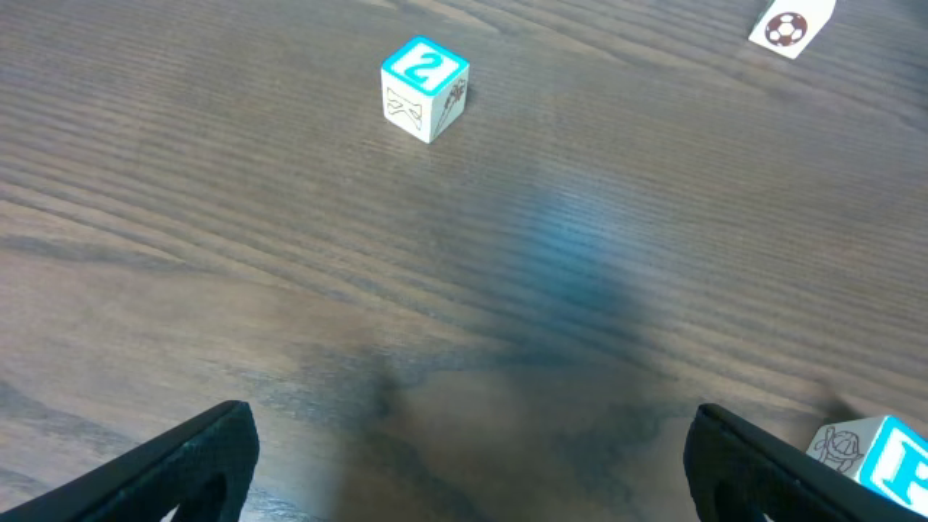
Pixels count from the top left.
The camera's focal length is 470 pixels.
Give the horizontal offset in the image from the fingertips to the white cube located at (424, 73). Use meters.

Left 0.019 m.

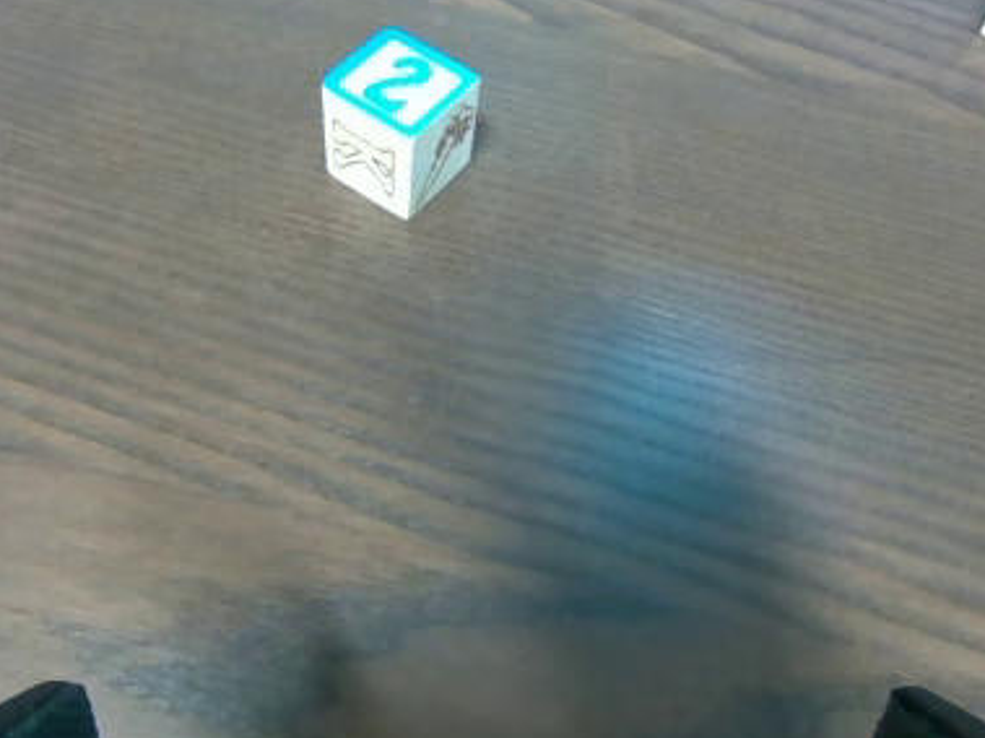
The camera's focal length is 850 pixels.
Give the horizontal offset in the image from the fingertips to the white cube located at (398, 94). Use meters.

Left 0.019 m.

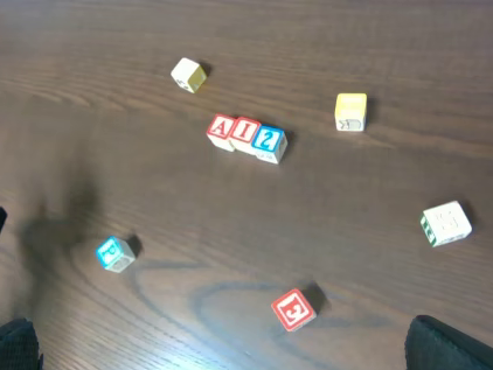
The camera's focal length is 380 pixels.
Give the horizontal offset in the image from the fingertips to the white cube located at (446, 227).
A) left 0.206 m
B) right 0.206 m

B

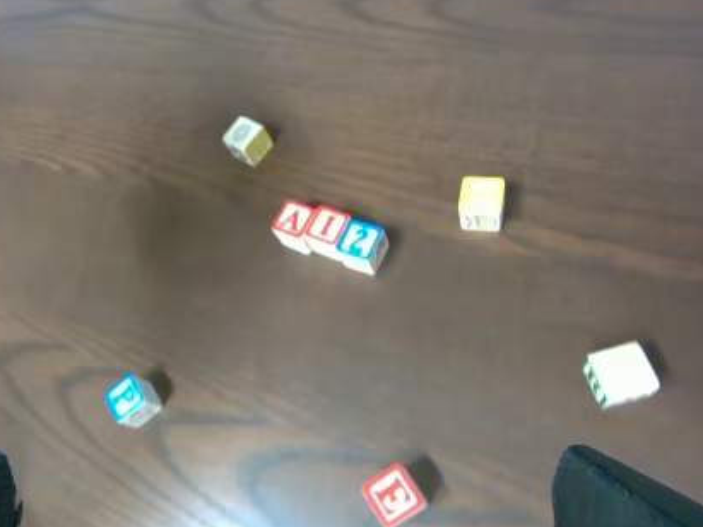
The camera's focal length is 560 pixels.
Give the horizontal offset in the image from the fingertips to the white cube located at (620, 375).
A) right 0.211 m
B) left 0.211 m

A

